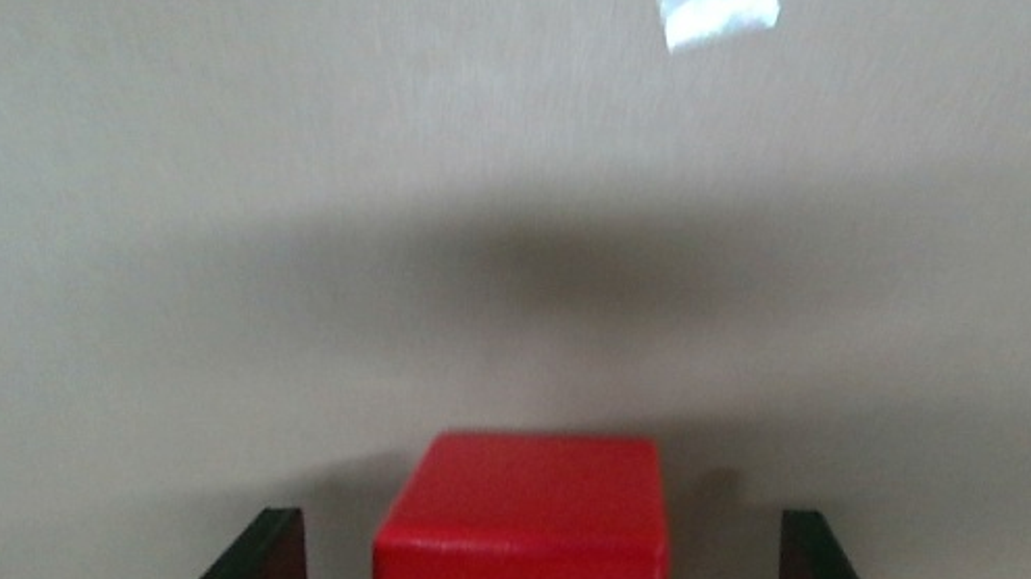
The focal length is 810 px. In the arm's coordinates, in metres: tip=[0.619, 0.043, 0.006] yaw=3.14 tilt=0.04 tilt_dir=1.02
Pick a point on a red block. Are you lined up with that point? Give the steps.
Red block: at (521, 569)
Spot straight below the gripper: (545, 528)
Error right in the image ≈ -0.001 m
Error up in the image ≈ 0.010 m, ignoring height (the point only appears below the landing spot because of the viewpoint)
Image right, in the arm's axes = (cos(yaw), sin(yaw)) = (cos(3.14), sin(3.14)) = (-1.000, 0.002)
Image up, in the arm's axes = (-sin(yaw), cos(yaw)) = (-0.002, -1.000)
Move = error right * image right + error up * image up = -0.001 * (-1.000, 0.002) + 0.010 * (-0.002, -1.000) = (0.001, -0.010) m
New position = tip + move = (0.619, 0.043) + (0.001, -0.010) = (0.620, 0.033) m
Distance to move = sqrt(0.001^2 + (-0.010)^2) = 0.010 m
Lined up (within 0.02 m)? 0.010 < 0.02, so yes
